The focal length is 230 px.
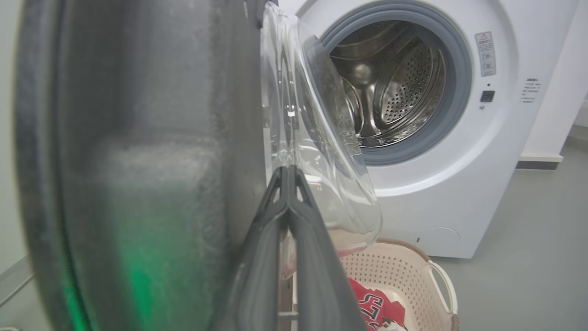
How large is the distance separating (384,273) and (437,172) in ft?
0.940

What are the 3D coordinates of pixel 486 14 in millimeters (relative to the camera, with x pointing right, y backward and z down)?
(339, -375, -254)

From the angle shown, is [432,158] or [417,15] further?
[432,158]

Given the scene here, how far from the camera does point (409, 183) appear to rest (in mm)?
551

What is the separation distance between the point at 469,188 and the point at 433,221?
0.121 m

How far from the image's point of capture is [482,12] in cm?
37.5

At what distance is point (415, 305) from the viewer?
1.654 ft

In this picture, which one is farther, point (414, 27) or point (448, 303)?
point (448, 303)

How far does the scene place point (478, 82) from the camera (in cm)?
42.9

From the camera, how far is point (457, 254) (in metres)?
0.616

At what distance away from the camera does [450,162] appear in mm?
510

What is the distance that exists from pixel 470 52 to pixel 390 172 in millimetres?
289

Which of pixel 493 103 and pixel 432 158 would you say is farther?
pixel 432 158

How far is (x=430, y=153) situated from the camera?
51.4 cm

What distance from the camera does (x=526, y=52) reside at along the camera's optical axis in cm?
37.5

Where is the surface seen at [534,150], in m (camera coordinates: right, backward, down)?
(1.122, -0.989, -0.037)

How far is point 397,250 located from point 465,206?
0.649 feet
